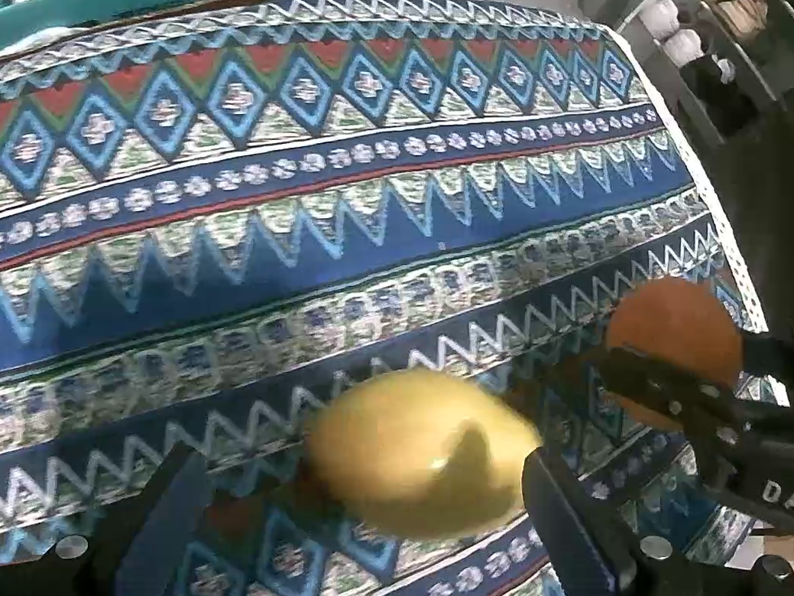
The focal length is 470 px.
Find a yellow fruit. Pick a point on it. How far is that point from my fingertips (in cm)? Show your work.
Where the fingertips would meet: pixel (361, 446), depth: about 13.1 cm
Yellow fruit: pixel (418, 451), depth: about 14.6 cm
Forward = object depth - fingertip depth = 14.6 - 13.1 = 1.5 cm
Right of the fingertips: about 1.8 cm
Down from the fingertips: about 0.6 cm
Straight-line distance = sqrt(forward^2 + right^2 + down^2) = sqrt(1.5^2 + 1.8^2 + 0.6^2) = 2.4 cm
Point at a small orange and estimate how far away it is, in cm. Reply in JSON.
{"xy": [672, 320], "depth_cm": 14.8}
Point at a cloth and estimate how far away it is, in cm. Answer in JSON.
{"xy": [125, 241], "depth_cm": 18.6}
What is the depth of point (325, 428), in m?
0.161
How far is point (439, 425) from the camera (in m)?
0.150
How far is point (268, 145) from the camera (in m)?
0.217
